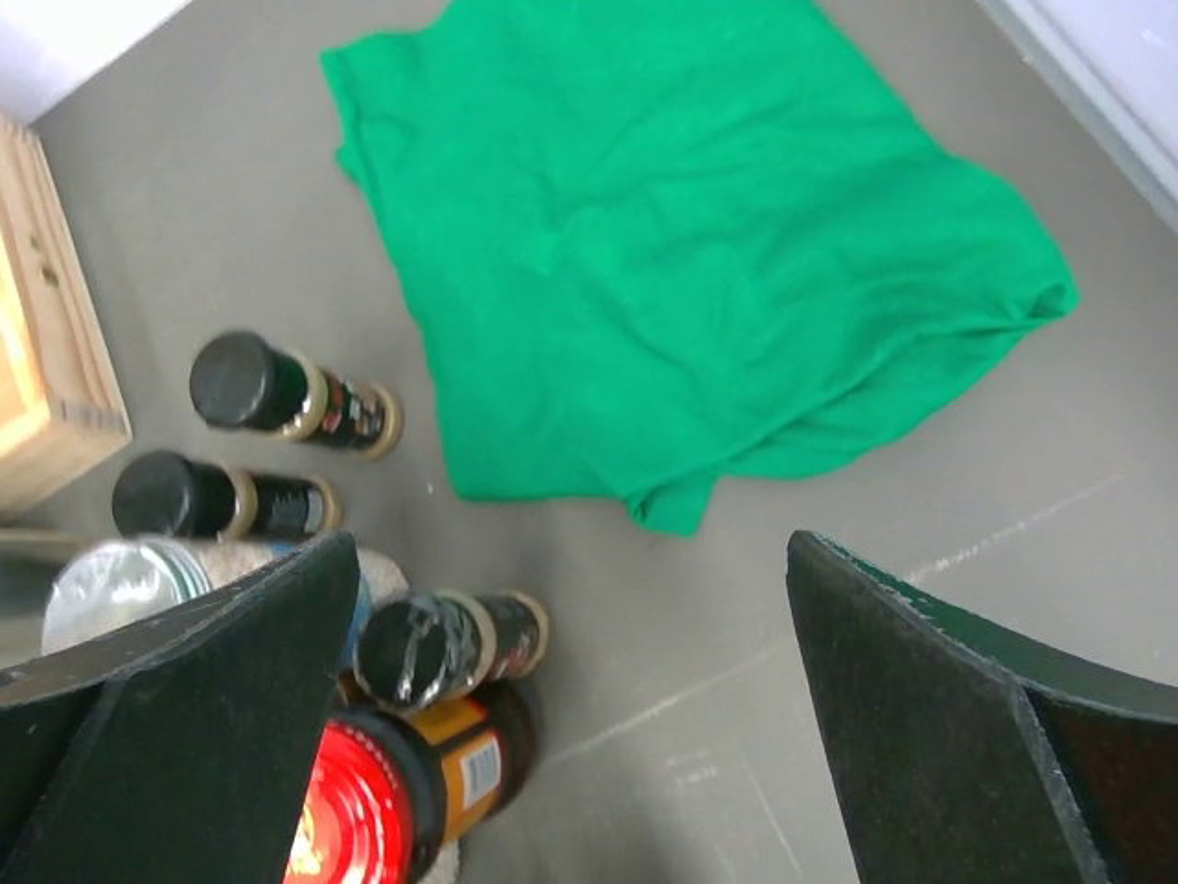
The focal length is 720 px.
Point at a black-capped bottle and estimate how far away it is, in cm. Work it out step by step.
Pixel: (247, 385)
Endpoints: (288, 440), (304, 358)
Apparent span = √((304 − 288)² + (440 − 358)²) = 84 px
True span ≈ 3.6 cm
Depth = focal length × true span ÷ apparent span = 720 × 3.6 ÷ 84 = 30.9 cm
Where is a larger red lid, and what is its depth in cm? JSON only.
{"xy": [354, 837], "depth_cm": 21.1}
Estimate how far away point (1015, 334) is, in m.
0.302
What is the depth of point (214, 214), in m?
0.436
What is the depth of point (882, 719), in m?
0.100
